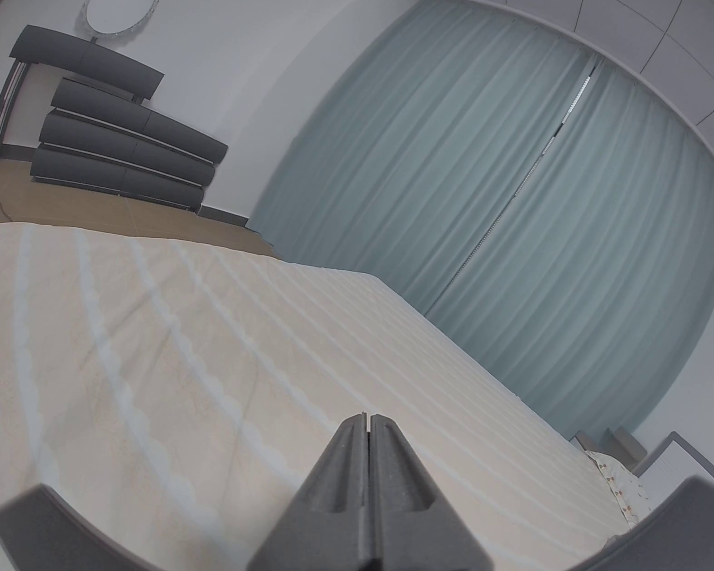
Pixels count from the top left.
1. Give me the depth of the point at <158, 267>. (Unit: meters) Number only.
0.263
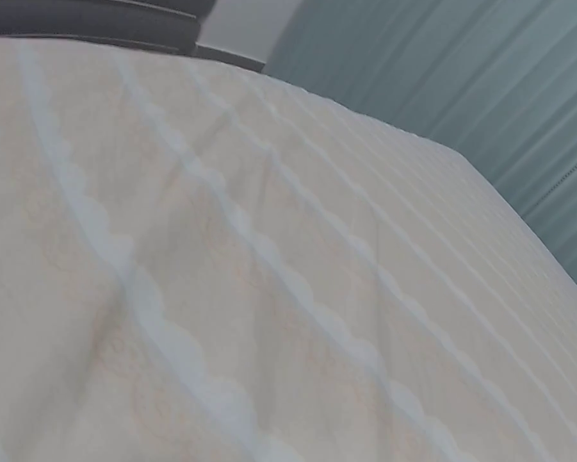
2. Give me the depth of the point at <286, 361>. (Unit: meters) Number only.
0.139
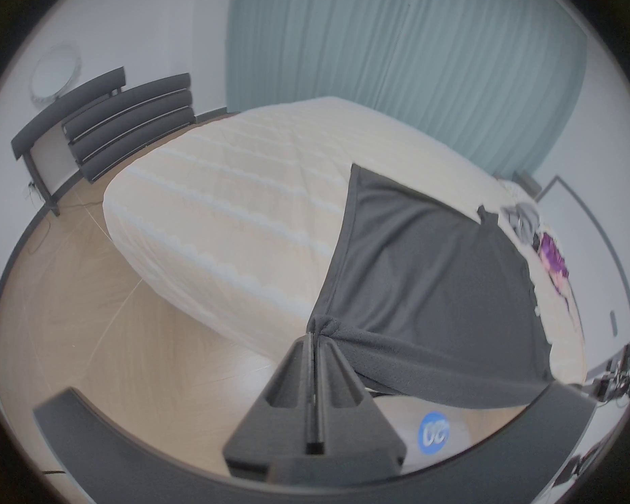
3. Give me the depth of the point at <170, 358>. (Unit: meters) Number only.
0.397
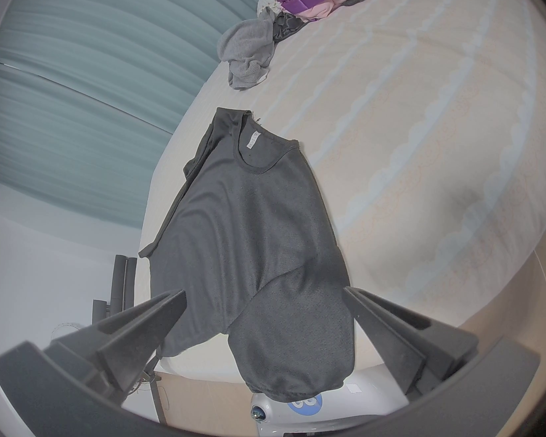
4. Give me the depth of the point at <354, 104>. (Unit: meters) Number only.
0.162
